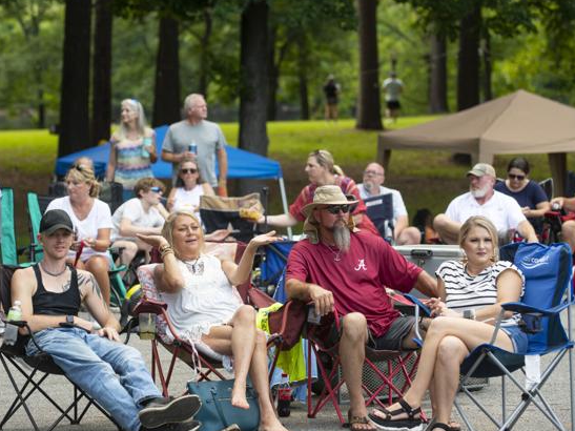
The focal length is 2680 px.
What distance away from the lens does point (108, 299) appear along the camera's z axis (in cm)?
2005

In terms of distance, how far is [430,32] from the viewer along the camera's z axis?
4472cm

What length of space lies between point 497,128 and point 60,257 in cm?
1952

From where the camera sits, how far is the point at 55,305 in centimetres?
1384

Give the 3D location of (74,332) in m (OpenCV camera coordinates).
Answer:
(-1.07, 0.59, 13.47)

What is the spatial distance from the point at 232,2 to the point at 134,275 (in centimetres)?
1122

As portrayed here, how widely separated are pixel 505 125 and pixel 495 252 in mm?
19240

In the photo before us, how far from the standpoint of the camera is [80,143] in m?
44.0

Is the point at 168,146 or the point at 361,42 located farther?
the point at 361,42

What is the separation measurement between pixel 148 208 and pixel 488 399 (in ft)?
27.6

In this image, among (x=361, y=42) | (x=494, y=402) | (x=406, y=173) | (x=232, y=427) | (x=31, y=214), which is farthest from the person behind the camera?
(x=361, y=42)

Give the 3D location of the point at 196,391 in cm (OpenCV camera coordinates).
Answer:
(-45, 86, 1311)

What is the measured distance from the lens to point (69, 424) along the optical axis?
1388cm

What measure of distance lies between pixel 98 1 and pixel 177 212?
116 feet

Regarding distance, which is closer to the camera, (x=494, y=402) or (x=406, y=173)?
(x=494, y=402)

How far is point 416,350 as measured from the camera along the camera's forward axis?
14.1m

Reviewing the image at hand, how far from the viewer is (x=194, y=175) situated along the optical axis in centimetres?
2405

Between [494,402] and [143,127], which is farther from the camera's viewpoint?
[143,127]

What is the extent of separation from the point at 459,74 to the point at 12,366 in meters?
35.7

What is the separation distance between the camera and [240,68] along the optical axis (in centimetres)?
3809

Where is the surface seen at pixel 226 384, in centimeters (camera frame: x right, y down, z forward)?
(-30, 83, 1322)

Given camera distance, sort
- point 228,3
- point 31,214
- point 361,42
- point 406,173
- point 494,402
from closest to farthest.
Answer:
point 494,402 < point 31,214 < point 228,3 < point 406,173 < point 361,42

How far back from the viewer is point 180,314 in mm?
14229
